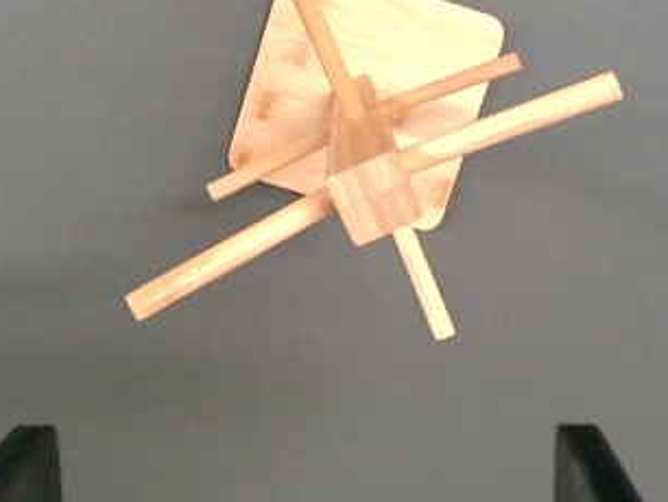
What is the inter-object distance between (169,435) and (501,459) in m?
0.258

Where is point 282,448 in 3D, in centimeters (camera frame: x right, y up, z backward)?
(-3.9, -15.1, -67.5)

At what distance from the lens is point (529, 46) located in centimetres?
58.9

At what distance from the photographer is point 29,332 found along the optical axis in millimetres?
651

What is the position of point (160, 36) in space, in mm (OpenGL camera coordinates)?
(-123, 153, -589)

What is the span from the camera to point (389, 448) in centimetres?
67.4

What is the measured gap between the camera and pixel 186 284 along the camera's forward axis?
0.940ft

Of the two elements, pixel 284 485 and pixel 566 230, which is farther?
pixel 284 485

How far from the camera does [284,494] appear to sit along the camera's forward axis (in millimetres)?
685

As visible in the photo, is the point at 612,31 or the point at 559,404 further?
the point at 559,404

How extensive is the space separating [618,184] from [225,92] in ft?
0.966

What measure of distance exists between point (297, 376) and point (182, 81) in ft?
0.781

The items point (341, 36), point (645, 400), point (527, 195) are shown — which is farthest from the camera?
point (645, 400)

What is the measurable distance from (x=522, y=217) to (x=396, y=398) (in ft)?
0.556

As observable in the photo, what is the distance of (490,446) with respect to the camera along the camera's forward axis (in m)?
0.673

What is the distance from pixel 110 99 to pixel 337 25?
17.2 cm

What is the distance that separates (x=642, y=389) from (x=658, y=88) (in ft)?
0.759

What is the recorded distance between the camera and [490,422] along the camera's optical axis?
66.8 centimetres

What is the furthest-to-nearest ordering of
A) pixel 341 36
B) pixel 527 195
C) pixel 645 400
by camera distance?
pixel 645 400
pixel 527 195
pixel 341 36

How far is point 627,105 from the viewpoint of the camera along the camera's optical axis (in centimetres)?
59.9

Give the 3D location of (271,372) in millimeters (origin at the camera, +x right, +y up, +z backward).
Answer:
(-47, -90, -658)

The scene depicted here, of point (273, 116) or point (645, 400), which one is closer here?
point (273, 116)

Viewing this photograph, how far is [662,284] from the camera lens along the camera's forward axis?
63.5 centimetres
